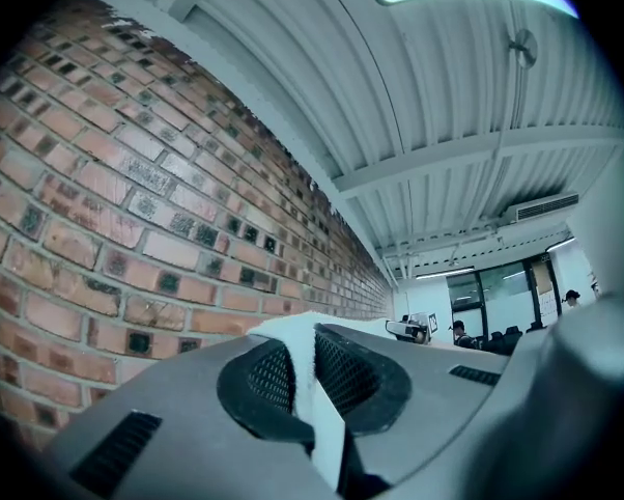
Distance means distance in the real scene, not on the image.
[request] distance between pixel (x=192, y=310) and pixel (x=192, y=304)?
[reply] 13 millimeters
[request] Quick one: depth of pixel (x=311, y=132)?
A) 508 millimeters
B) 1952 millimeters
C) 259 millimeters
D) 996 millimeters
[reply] D
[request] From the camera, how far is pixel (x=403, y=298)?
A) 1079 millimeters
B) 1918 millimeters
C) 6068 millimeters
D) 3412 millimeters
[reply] D
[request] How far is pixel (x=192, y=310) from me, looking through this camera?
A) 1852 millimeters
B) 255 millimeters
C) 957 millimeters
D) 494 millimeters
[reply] B
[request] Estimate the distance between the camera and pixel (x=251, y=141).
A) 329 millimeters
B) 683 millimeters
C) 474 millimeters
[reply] C
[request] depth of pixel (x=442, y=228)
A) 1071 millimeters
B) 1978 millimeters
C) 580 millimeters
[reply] B
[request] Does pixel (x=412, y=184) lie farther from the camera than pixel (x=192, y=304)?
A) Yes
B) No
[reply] A
